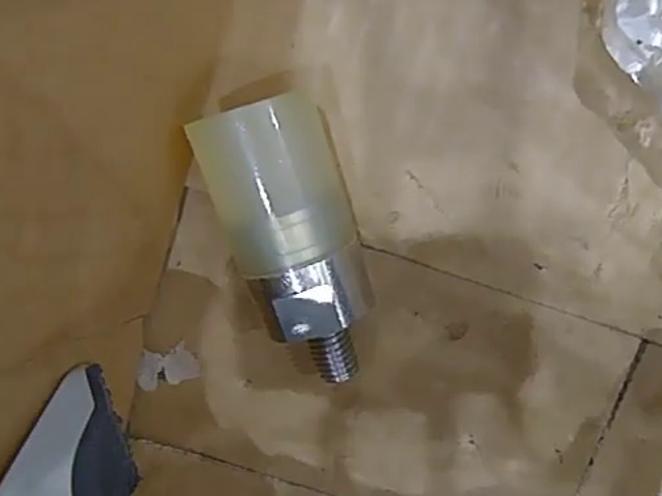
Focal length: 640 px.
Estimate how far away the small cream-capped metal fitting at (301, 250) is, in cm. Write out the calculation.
True size ≈ 5.9 cm
Edges: (246, 102), (349, 378)
Size in the image = √((349 − 246)² + (378 − 102)²) = 295 px
Depth = focal length × true size ÷ size in the image = 640 × 5.9 ÷ 295 = 12.8 cm
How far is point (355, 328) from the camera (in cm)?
14.5
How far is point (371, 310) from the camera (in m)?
0.143
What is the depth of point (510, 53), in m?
0.129
